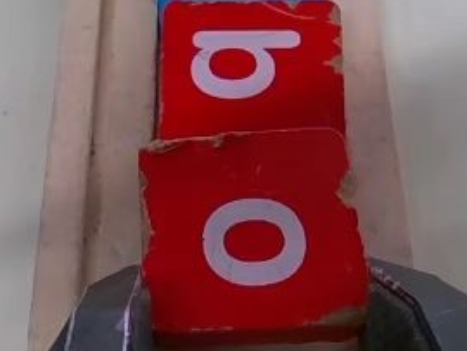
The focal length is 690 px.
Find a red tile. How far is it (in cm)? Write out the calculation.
Pixel: (255, 258)
Opposite edges: (148, 243), (357, 231)
Apparent size = √((357 − 148)² + (243 − 231)²) = 209 px
Physical size ≈ 2.9 cm
Depth = focal length × physical size / apparent size = 690 × 2.9 / 209 = 9.6 cm
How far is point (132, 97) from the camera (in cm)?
12.5
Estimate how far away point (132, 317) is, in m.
0.079
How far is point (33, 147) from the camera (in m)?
0.121
